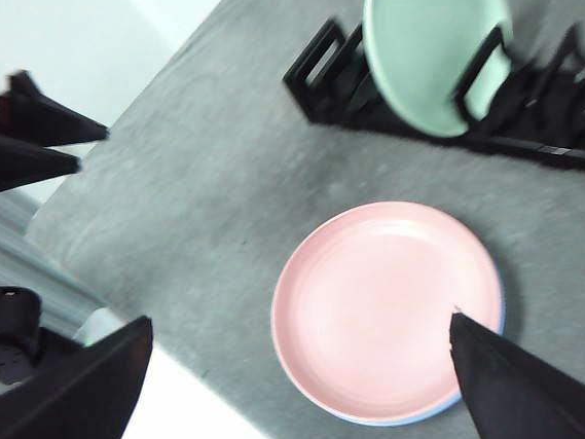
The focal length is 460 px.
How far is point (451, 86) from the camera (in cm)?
48.8
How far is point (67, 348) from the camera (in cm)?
55.0
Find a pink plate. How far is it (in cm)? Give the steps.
Location: (369, 291)
Opposite edges: (324, 407), (445, 214)
Apparent size = sqrt((445 - 324)**2 + (407 - 214)**2) = 228 px
Actual size ~ 19.9 cm
Distance from the camera = focal length * actual size / apparent size = 460 * 19.9 / 228 = 40.1 cm
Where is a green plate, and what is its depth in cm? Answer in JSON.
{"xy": [429, 22], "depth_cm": 45.8}
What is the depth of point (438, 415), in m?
0.363
